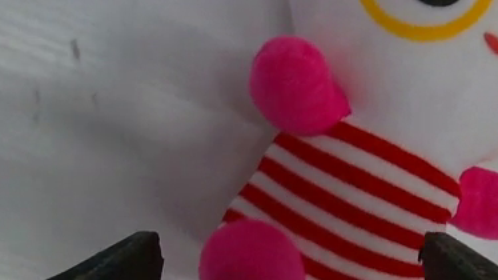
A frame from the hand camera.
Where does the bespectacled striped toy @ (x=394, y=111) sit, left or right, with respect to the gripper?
Right
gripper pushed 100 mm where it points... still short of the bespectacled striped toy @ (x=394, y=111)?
No
